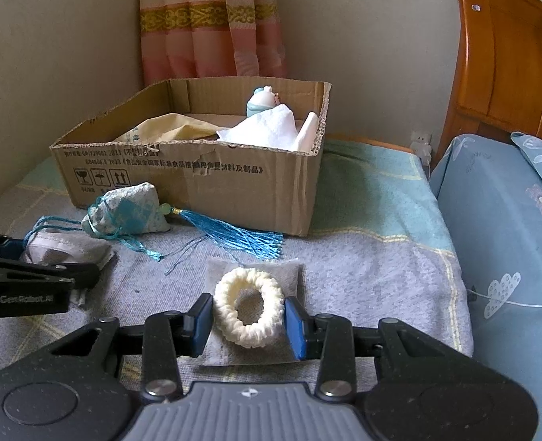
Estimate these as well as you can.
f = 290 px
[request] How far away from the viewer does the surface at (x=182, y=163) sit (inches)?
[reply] Approx. 8 inches.
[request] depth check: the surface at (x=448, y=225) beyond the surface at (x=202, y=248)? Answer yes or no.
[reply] Yes.
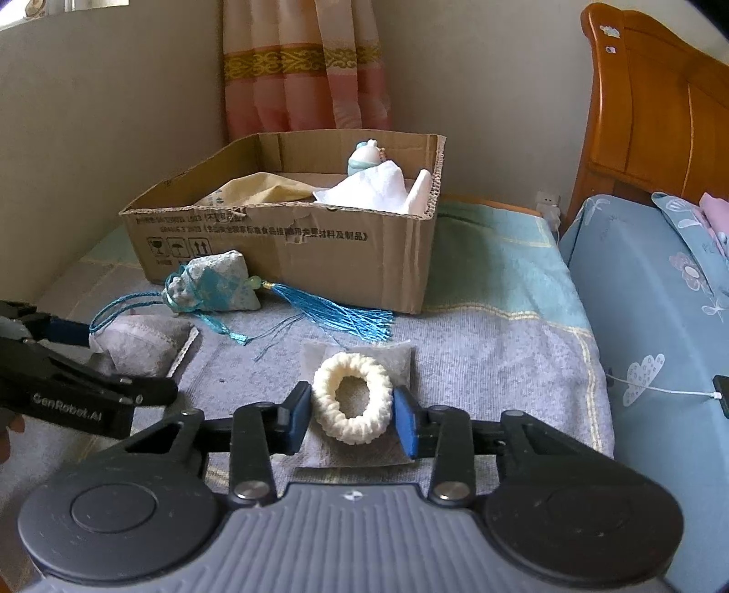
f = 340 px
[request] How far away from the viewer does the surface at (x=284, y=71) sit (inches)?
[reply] Approx. 22 inches.
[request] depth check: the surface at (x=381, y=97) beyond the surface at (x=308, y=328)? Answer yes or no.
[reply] Yes.
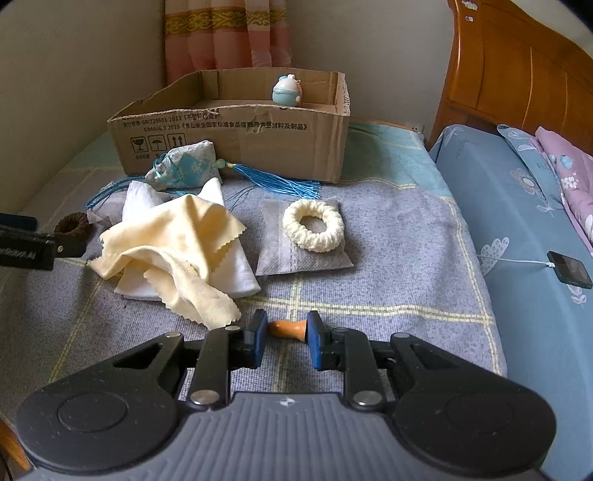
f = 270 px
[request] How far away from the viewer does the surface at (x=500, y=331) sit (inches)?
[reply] Approx. 18 inches.
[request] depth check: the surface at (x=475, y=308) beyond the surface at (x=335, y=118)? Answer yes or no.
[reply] No.
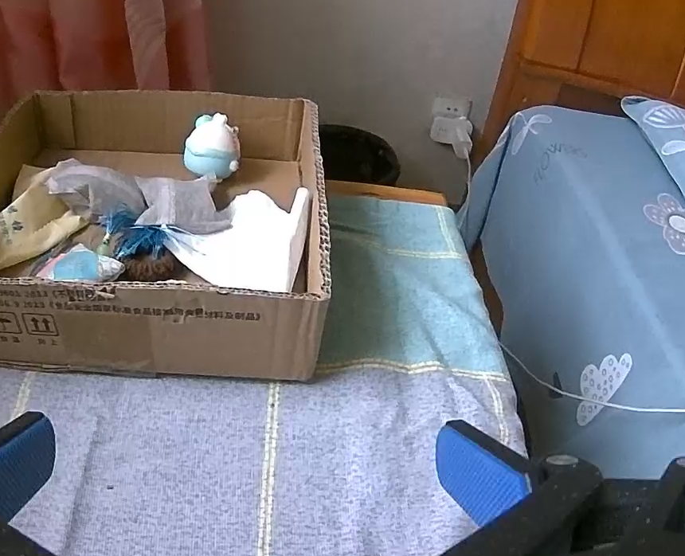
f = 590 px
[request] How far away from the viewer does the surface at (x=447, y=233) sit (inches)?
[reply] Approx. 20 inches.
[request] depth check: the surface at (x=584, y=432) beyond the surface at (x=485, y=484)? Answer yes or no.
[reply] Yes.
